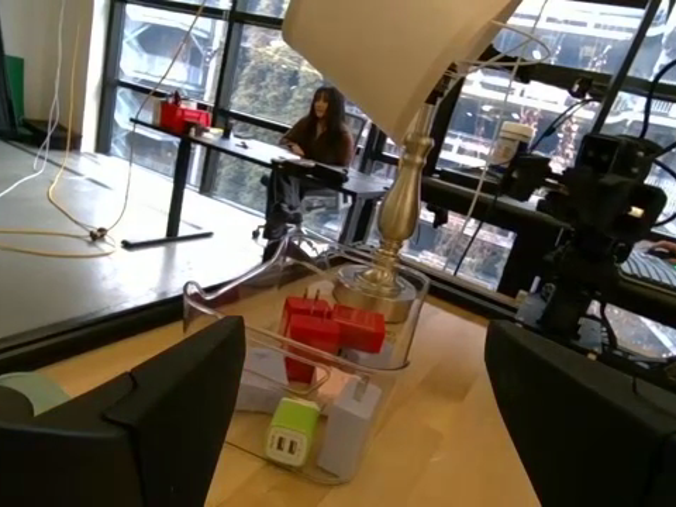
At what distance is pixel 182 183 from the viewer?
3.07m

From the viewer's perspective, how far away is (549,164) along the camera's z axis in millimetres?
579

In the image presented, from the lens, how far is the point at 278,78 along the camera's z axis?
4283 mm

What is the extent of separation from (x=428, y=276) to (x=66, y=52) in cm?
524.6

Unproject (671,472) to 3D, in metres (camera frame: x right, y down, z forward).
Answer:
(0.041, 0.027, 0.057)

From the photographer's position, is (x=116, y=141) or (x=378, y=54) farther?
(x=116, y=141)

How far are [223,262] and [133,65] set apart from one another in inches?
120.95

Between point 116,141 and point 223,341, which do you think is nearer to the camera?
point 223,341

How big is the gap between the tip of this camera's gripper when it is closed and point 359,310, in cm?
37.9

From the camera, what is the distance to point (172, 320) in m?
0.48

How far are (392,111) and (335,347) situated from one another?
290 mm

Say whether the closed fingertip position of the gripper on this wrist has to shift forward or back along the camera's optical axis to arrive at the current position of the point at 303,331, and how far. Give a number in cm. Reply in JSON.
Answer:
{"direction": "forward", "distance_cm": 30.9}

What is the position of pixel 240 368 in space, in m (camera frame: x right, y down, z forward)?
(-0.022, 0.026, 0.103)

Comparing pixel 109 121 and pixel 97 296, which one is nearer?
pixel 97 296

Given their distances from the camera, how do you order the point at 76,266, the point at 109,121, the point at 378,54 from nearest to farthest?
the point at 378,54
the point at 76,266
the point at 109,121

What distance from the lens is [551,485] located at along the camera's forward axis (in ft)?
0.27

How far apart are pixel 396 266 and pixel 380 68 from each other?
26.5 centimetres

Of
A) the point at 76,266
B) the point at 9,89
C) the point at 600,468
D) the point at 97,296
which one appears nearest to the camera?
the point at 600,468

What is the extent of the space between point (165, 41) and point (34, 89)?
1.46 metres

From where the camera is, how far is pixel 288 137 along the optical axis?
319.1cm

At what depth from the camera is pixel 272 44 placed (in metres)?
4.25

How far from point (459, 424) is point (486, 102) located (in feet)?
10.76

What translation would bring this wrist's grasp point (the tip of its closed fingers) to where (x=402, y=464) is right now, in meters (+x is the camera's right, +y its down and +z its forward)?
(0.045, 0.149, 0.256)

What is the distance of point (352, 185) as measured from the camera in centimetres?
230.8

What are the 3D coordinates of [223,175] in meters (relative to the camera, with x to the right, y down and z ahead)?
(-1.075, -0.729, 4.224)

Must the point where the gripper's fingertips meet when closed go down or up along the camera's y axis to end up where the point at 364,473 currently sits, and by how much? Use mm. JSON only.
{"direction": "down", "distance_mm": 148}

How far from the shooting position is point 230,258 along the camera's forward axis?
10.231 ft
